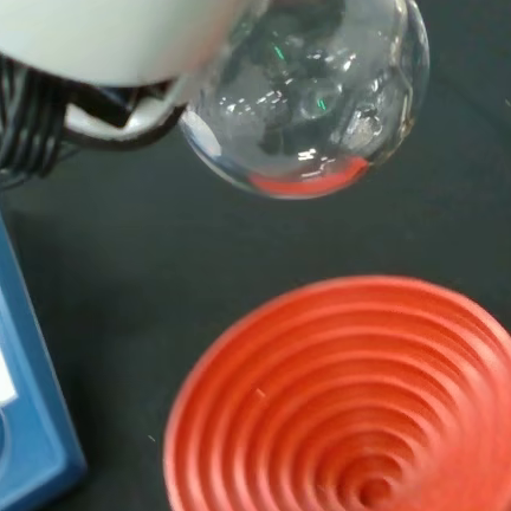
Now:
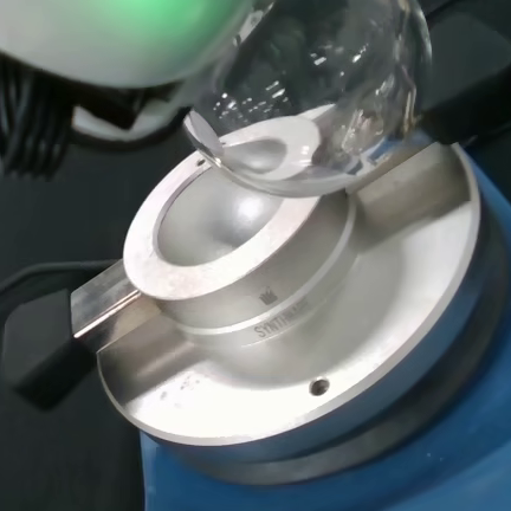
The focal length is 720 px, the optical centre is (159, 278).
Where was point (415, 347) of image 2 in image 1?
out of view
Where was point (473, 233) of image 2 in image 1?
out of view
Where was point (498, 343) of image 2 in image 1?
out of view
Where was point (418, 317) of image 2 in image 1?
out of view
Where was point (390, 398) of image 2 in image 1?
out of view
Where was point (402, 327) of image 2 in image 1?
out of view
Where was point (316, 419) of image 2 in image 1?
out of view
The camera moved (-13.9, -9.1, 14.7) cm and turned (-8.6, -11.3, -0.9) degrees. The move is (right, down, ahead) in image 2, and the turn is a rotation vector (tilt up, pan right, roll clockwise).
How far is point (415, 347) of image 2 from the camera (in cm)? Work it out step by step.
Same point in image 1: out of view, so can't triangulate
Estimated depth ≈ 19.7 cm
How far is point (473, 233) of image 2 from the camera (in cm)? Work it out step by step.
Same point in image 1: out of view, so can't triangulate
Estimated depth ≈ 20.8 cm
